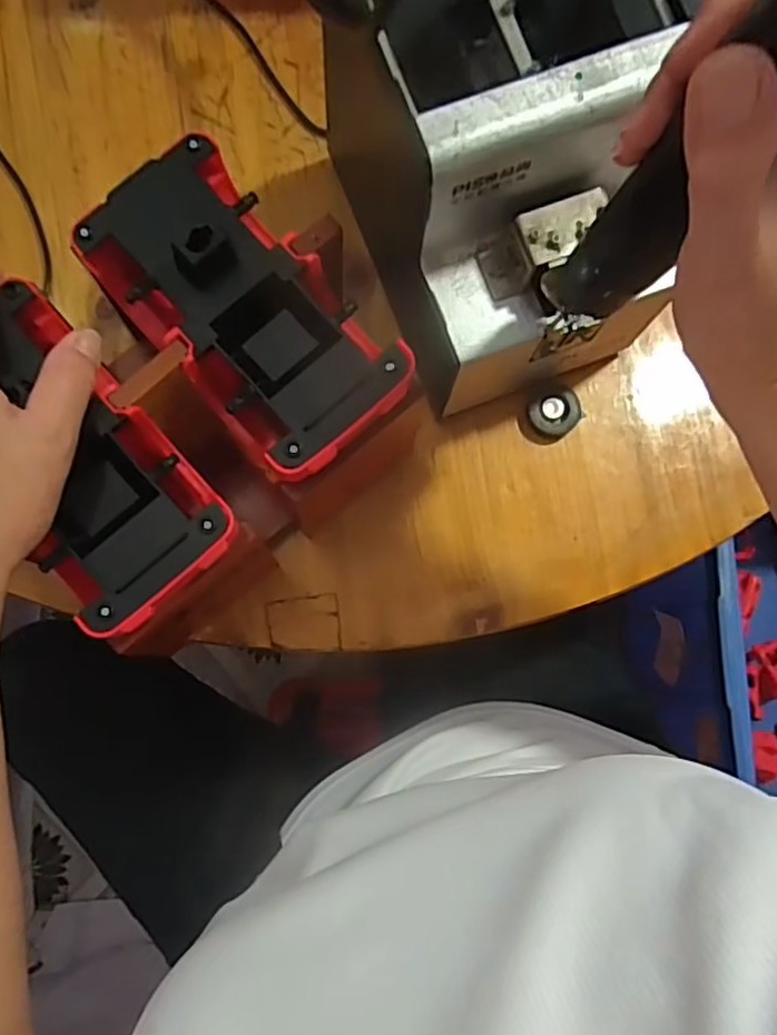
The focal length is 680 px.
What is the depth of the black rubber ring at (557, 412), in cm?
40.1
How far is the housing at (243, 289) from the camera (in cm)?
30.1
